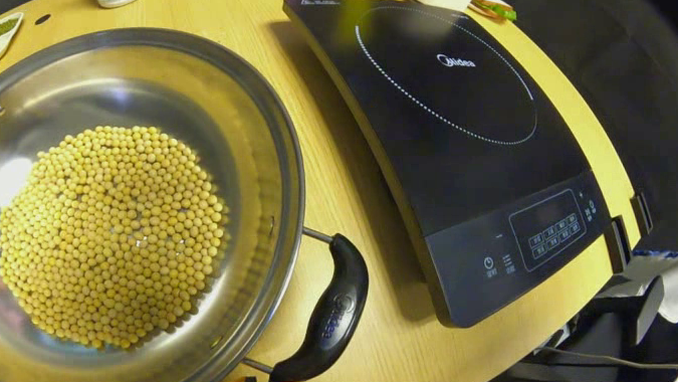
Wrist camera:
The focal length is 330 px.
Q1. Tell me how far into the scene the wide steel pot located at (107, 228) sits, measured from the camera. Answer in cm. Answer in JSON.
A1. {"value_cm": 17.0}

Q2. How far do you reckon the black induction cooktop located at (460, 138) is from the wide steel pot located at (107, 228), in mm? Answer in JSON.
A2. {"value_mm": 266}

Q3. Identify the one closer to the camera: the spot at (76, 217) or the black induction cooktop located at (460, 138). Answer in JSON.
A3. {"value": "spot at (76, 217)"}

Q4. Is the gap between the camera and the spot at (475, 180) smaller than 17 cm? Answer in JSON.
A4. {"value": false}

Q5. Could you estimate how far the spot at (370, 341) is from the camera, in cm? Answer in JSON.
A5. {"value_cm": 20.7}

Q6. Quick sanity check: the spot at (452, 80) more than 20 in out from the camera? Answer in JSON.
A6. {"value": false}

